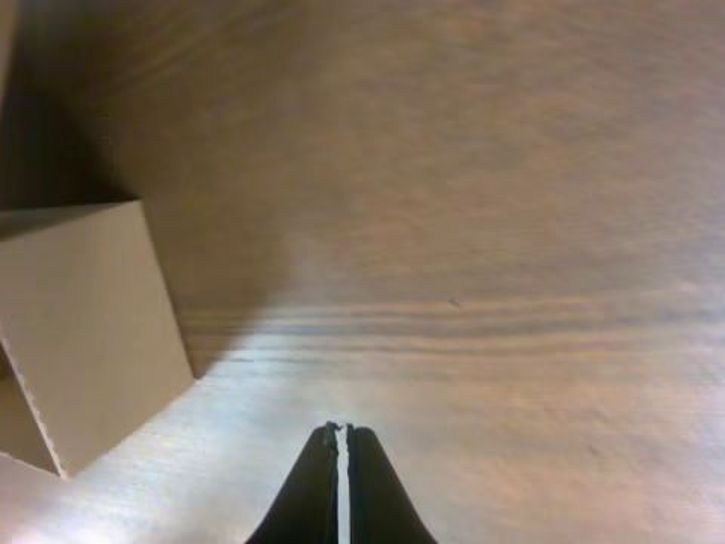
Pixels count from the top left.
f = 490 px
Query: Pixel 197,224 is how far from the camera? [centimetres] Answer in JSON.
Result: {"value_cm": 28.7}
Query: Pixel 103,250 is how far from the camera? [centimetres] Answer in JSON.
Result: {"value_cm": 27.9}
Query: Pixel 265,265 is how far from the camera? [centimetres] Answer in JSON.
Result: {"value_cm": 27.6}
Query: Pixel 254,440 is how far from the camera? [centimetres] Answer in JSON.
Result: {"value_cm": 34.2}
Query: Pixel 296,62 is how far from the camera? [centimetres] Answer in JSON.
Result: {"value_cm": 22.1}
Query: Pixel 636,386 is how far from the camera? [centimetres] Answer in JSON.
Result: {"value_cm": 20.9}
